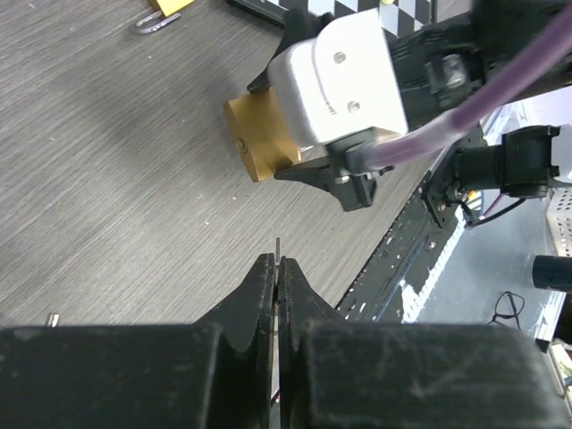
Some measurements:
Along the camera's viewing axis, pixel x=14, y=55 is 0.24 m out.
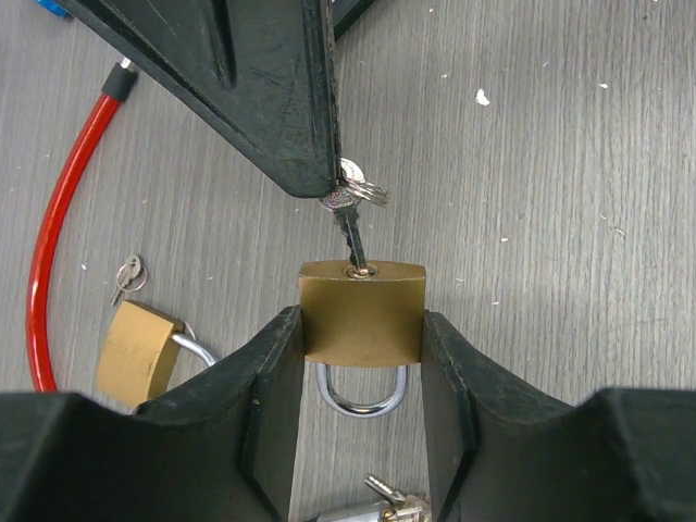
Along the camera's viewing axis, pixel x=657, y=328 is 0.22 m out.
